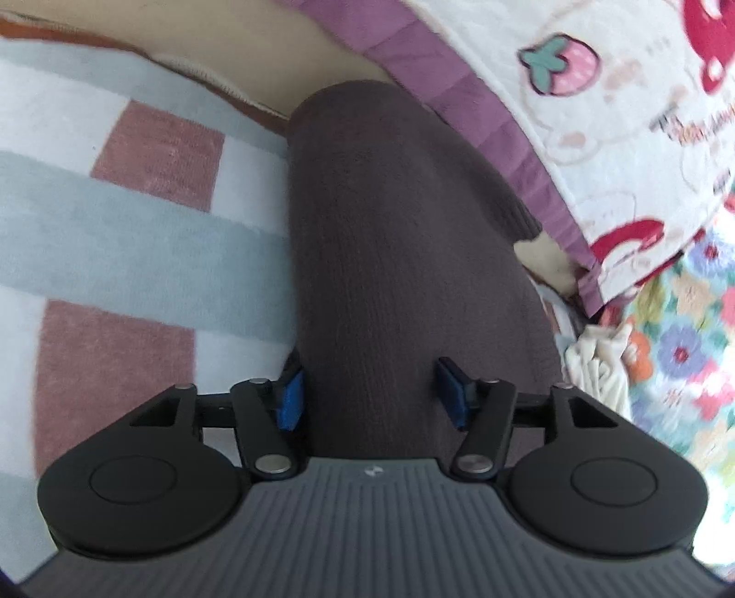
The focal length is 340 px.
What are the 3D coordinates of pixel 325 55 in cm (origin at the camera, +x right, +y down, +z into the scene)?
(-3.0, -15.0, 17.9)

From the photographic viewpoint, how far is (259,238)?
0.17 meters

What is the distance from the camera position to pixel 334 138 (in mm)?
170

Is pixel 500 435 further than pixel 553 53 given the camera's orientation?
No

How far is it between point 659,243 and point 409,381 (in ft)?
2.24

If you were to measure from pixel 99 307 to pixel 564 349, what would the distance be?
643 millimetres

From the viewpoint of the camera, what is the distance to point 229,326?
142mm

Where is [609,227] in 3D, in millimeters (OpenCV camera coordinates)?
(356, -97, 422)

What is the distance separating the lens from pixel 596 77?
7.68 inches

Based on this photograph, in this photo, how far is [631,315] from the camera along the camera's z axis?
2.209ft

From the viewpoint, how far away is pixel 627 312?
678mm

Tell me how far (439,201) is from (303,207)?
76 millimetres

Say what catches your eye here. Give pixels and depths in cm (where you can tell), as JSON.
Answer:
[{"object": "cream cloth", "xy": [597, 364], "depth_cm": 49.1}, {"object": "dark brown knitted garment", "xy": [395, 230], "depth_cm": 15.6}, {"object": "floral cloth", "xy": [689, 345]}, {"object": "rug", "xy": [137, 230], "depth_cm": 12.2}]

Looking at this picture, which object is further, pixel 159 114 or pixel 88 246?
pixel 159 114

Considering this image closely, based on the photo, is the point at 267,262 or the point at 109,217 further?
the point at 267,262

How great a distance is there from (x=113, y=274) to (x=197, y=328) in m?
0.04

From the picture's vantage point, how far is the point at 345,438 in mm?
113

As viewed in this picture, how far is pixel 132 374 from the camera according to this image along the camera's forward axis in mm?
102
